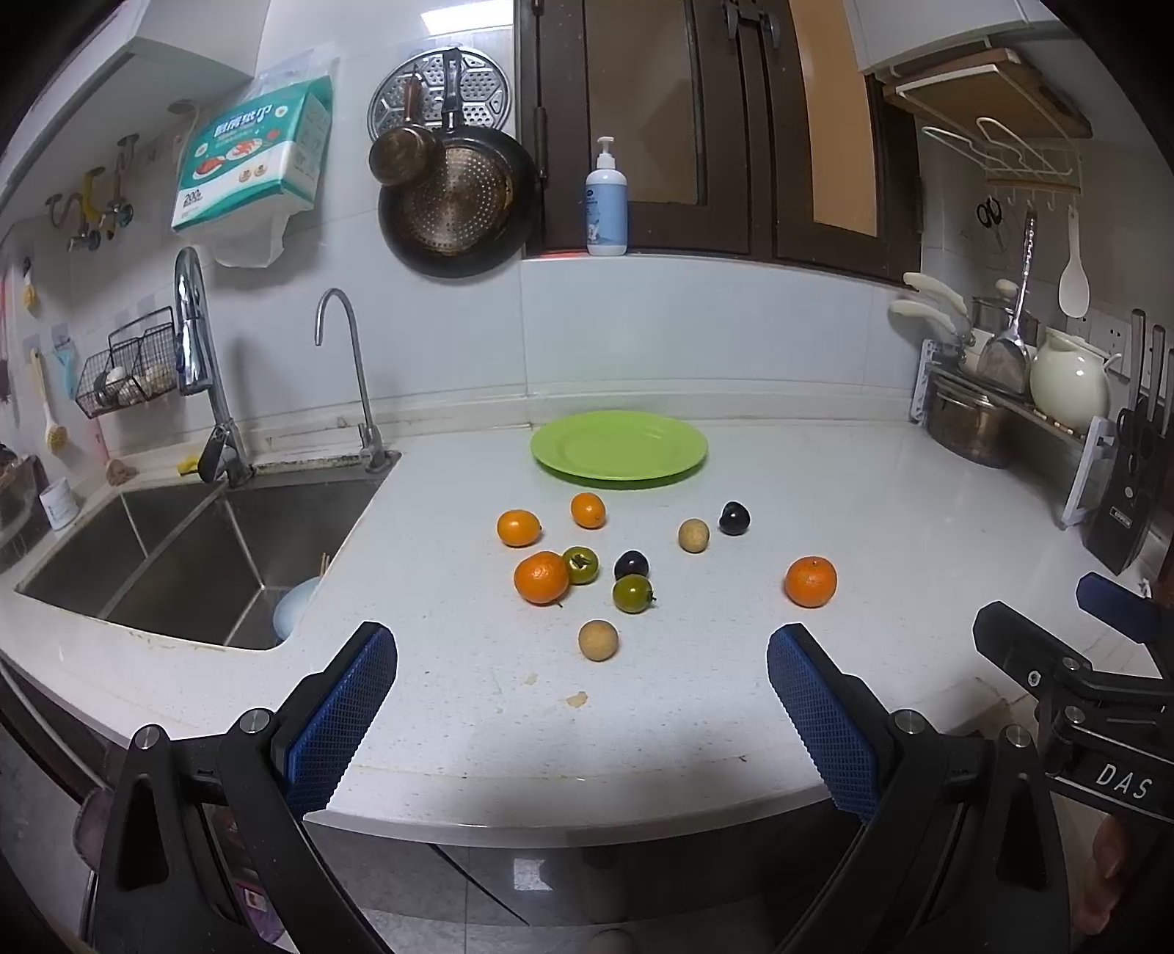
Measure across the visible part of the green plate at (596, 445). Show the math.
Actual size ≈ 21.7 cm
Edge pixels: (530, 446), (706, 446)
Size in pixels = 706 - 530 = 176 px
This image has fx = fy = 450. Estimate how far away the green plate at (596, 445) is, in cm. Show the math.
Distance = focal length · actual size / size in pixels = 450 · 21.7 / 176 = 55.5 cm
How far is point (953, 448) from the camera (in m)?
0.572
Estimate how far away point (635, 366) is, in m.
0.652
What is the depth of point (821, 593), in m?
0.299
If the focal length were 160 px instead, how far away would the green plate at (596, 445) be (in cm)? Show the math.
Distance = focal length · actual size / size in pixels = 160 · 21.7 / 176 = 19.7 cm
